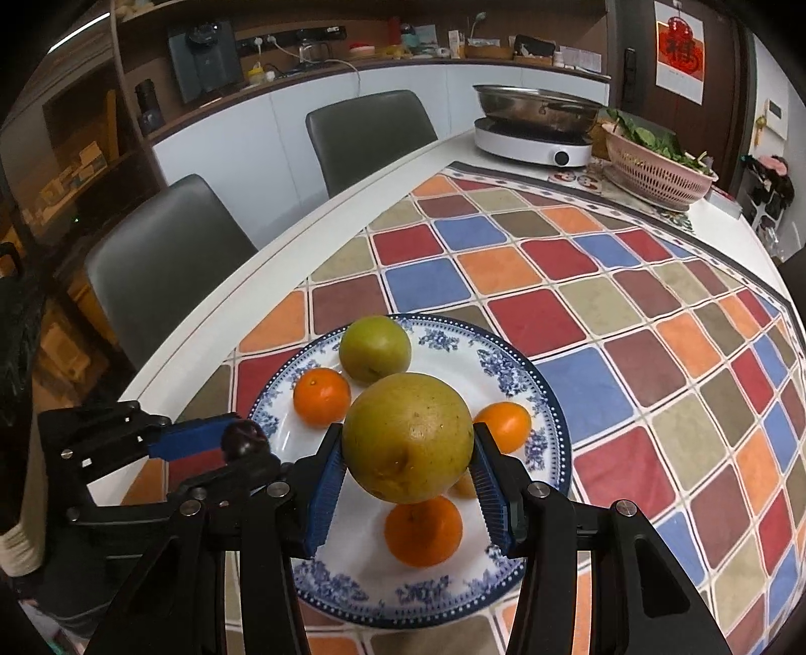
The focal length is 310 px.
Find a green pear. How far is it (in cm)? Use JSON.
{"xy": [376, 349], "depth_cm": 18.9}
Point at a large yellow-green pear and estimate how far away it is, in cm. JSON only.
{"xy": [408, 439], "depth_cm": 8.9}
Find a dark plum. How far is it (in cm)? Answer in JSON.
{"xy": [246, 437], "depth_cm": 13.6}
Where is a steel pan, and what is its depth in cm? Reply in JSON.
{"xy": [539, 109], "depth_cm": 36.7}
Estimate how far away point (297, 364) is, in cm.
22.7
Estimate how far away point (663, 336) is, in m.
0.21
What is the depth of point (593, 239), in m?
0.31
